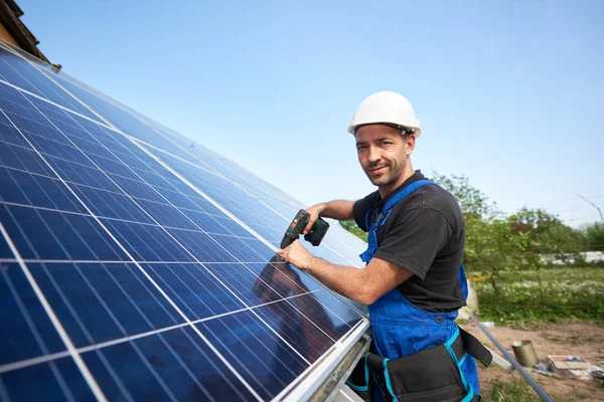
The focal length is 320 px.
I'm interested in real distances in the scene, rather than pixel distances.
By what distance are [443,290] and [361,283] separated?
0.82 metres

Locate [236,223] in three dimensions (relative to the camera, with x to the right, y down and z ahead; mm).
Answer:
(-829, 285, 4023)

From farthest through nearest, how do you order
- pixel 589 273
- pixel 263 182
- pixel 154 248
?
pixel 589 273
pixel 263 182
pixel 154 248

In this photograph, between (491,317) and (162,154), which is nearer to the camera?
(162,154)

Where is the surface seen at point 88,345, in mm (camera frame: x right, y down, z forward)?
(-776, 524, 1162)

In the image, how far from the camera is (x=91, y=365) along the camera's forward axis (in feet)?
3.59

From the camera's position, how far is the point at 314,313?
2.66 metres

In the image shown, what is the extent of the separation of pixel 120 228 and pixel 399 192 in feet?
7.72

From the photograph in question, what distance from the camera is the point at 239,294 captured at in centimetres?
221

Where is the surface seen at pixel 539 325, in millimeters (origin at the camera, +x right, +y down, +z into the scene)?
(9914, 5199, 13391)

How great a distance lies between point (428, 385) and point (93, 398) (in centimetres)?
248

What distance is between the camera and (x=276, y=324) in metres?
2.10

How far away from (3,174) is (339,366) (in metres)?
2.36

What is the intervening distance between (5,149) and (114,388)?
6.47 ft

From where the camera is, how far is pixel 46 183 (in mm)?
2092

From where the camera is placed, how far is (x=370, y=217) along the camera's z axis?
3.86 m

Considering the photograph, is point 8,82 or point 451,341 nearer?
point 451,341

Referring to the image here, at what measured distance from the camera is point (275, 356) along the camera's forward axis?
1.76m

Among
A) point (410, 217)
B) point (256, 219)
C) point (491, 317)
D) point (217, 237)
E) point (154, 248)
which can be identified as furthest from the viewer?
point (491, 317)

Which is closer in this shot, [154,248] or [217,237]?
[154,248]

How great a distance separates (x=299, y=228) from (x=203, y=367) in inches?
96.5

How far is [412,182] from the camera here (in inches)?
125

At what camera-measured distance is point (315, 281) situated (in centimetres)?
355
